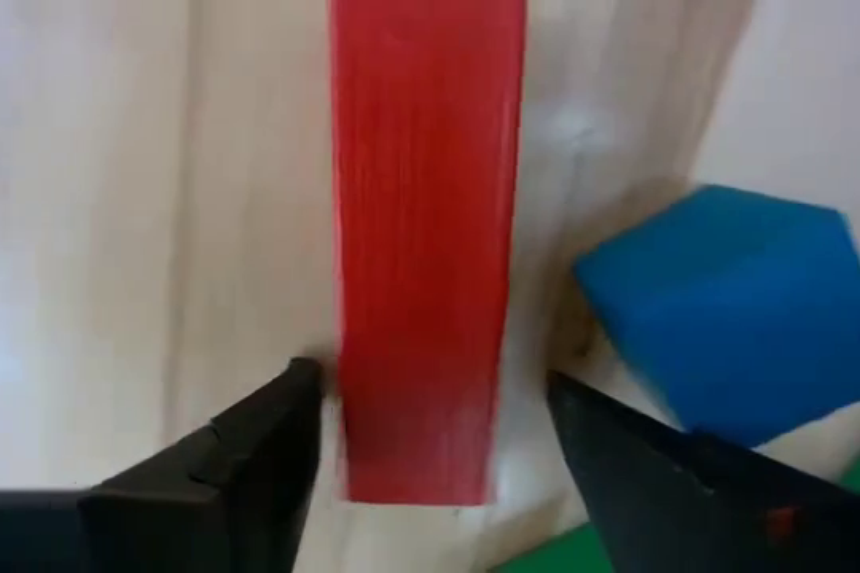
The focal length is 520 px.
In this image, how far are the gripper's fingertips from the blue cube at (741,311), in cm? A rough figure will do. Format: JSON -> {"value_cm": 6}
Give the depth of the red bar at (421,239) relative to the camera. Answer in cm. A rough figure will do. Format: JSON -> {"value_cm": 8}
If I want the fingers aimed exactly at the red bar at (421,239), how do I shift them without going forward, in cm? A rough figure will do. Format: JSON Positive means right and down. -> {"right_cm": 0, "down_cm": -3}
